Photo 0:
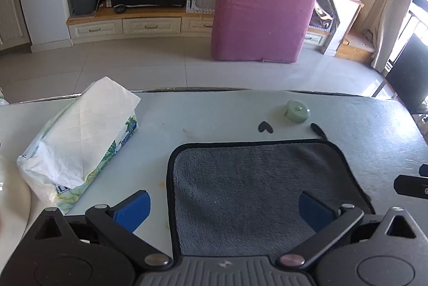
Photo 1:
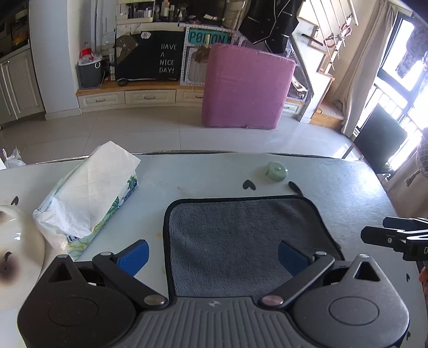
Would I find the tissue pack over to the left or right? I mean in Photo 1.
left
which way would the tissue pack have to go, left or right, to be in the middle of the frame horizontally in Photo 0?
right
